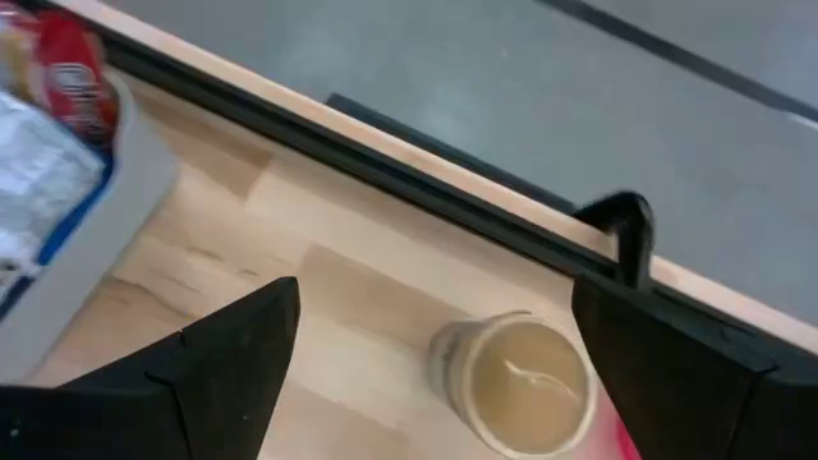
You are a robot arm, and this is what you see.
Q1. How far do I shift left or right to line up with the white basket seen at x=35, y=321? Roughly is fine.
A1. left 21 cm

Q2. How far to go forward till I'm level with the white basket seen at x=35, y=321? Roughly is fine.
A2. 9 cm

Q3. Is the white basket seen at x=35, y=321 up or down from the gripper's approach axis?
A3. down

